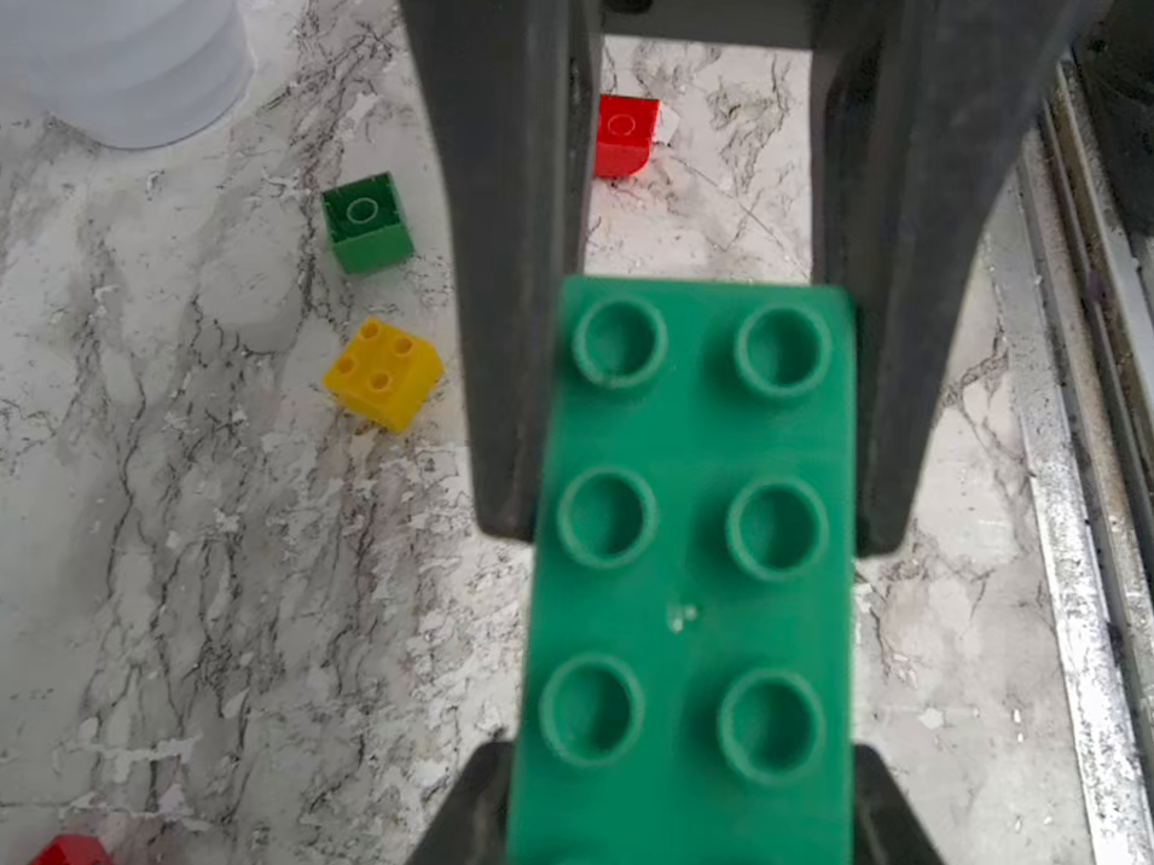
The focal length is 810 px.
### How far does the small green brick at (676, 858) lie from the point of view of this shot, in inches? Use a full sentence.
The z-distance from the camera to the small green brick at (676, 858) is 2.8 in.

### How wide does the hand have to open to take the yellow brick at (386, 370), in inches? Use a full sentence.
From the image, the width of the yellow brick at (386, 370) is estimated at 1.4 in.

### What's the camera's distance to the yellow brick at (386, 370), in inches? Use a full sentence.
The camera depth at the yellow brick at (386, 370) is 12.4 in.

